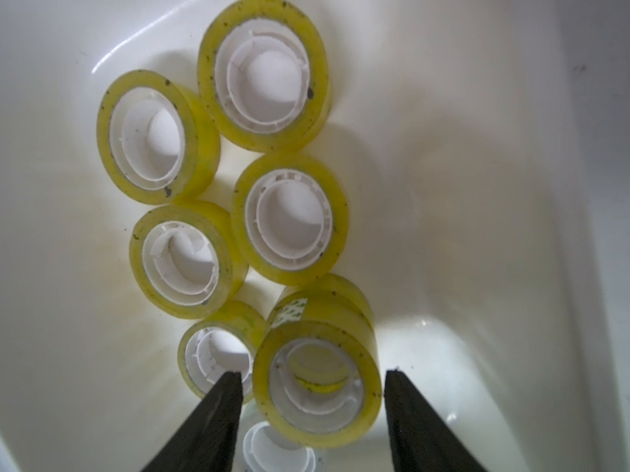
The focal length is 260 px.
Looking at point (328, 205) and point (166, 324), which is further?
point (166, 324)

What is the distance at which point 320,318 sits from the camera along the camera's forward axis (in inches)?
3.40

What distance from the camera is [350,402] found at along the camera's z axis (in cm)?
9.0

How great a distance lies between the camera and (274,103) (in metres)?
0.11

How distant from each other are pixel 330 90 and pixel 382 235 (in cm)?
5.9

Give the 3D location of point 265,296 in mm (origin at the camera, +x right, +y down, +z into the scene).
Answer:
(-24, 27, 128)

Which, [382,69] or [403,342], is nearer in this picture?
[382,69]

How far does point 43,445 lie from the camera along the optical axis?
0.296ft

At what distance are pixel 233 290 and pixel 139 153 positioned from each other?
0.222ft

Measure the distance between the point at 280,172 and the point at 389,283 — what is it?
66 millimetres

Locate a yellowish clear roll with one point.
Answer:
(316, 380)

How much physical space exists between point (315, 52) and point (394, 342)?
118 mm

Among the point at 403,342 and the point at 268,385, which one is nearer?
the point at 268,385

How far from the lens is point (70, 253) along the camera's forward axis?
111 mm

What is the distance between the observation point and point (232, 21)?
9.2 centimetres

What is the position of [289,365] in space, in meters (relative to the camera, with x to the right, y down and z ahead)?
(-0.009, 0.042, 0.092)

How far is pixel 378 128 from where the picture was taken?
0.355 ft

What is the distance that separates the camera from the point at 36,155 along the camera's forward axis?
0.11 meters
